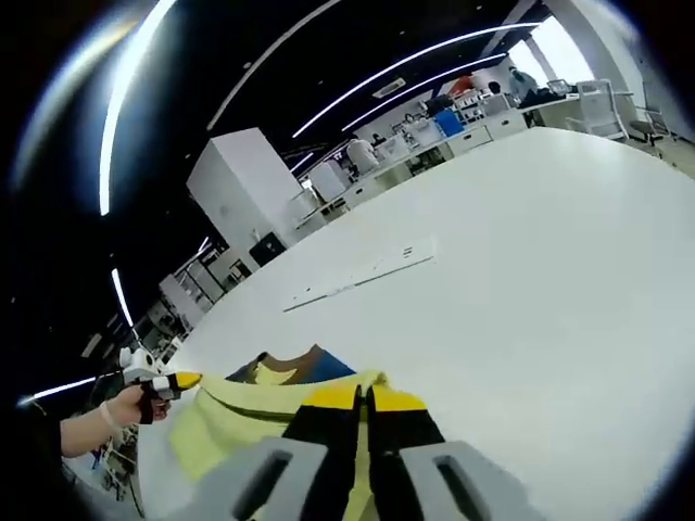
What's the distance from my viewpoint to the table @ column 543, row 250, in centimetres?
It's roughly 15.9 centimetres from the lens.
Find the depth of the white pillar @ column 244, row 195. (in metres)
Close to 2.489 metres.
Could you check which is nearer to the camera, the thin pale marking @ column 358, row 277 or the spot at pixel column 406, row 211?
The thin pale marking @ column 358, row 277, by the look of it.
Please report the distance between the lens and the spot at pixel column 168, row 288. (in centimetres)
Its depth is about 422.2 centimetres.
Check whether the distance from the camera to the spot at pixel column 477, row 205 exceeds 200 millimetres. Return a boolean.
True
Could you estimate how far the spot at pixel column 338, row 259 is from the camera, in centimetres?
That's 49.5 centimetres.
